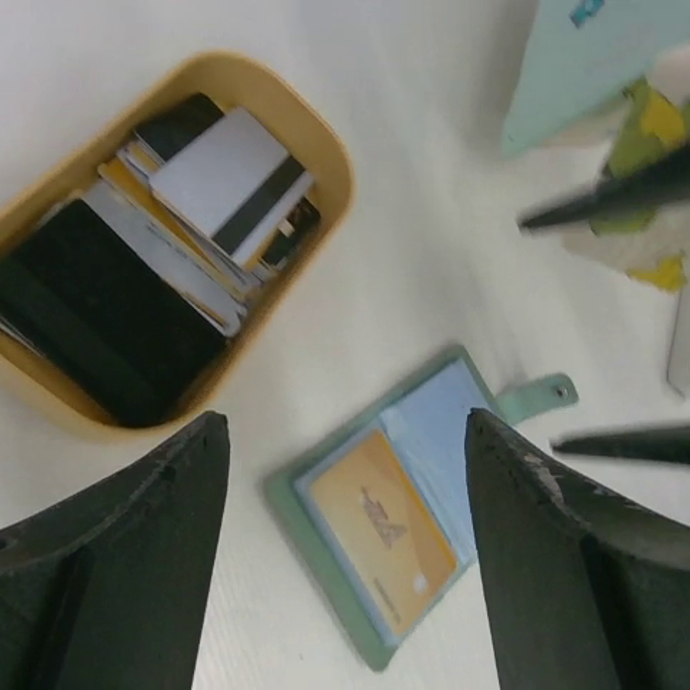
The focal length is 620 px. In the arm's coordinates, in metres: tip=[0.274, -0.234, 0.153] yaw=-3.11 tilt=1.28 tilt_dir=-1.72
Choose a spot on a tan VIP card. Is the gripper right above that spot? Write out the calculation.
Tan VIP card: pixel (367, 496)
Spot straight below the gripper: (165, 489)
Error right in the picture ≈ 0.097 m
Error up in the picture ≈ 0.002 m
Picture right, in the arm's axes = (cos(yaw), sin(yaw)) = (cos(-3.11), sin(-3.11)) = (-1.000, -0.032)
Picture up, in the arm's axes = (-sin(yaw), cos(yaw)) = (0.032, -1.000)
Move = error right * picture right + error up * picture up = 0.097 * (-1.000, -0.032) + 0.002 * (0.032, -1.000) = (-0.097, -0.005) m
Target = tip + move = (0.274, -0.234) + (-0.097, -0.005) = (0.177, -0.239) m
Length of the move = sqrt((-0.097)^2 + (-0.005)^2) = 0.097 m
Lined up (within 0.02 m)? 0.097 >= 0.02, so no
